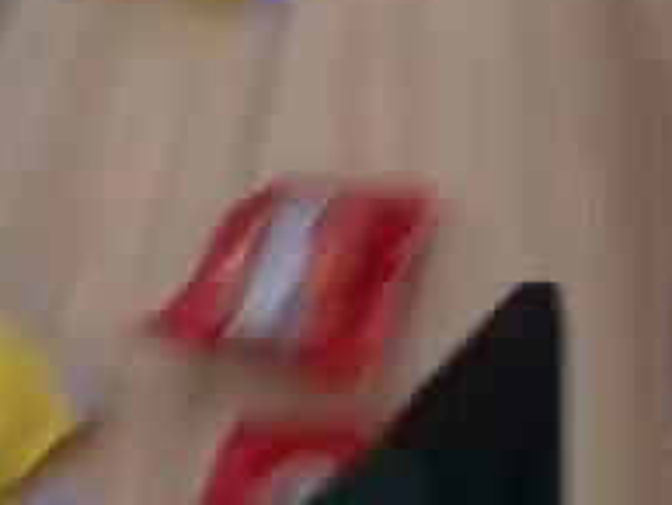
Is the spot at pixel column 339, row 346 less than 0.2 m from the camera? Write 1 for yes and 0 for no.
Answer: 0
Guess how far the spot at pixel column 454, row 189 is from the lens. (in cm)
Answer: 35.0 cm
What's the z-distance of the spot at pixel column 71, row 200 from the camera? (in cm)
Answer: 38.5 cm
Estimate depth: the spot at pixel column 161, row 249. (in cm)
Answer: 36.3 cm
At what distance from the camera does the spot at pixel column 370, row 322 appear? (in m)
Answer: 0.310 m
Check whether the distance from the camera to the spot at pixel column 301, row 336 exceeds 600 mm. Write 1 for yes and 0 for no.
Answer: 0
